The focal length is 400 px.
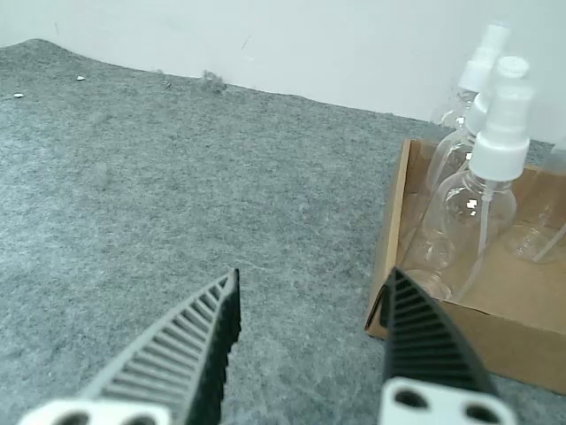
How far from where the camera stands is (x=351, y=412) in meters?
0.229

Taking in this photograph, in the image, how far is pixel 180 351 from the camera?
9.3cm

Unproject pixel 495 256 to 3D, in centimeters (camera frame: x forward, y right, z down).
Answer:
(32.5, 17.3, 3.3)

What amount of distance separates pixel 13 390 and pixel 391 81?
19.08 inches

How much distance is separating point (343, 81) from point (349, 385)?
0.409 m

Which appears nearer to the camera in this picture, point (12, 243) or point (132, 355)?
point (132, 355)

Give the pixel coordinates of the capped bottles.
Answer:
(468,212)

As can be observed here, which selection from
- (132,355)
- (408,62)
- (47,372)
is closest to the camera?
(132,355)

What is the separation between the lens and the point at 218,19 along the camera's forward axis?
0.532 meters

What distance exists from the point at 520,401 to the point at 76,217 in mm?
340

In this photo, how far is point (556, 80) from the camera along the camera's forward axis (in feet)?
1.414

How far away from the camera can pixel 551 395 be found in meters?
0.240

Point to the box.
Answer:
(459, 323)

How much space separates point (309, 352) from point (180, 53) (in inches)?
18.76

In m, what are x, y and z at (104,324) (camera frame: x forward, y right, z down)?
(0.262, -0.116, 0.071)

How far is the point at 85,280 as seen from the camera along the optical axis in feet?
0.944

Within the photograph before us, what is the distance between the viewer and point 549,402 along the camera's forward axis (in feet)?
0.777

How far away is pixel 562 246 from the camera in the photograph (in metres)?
0.328

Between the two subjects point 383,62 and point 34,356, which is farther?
point 383,62
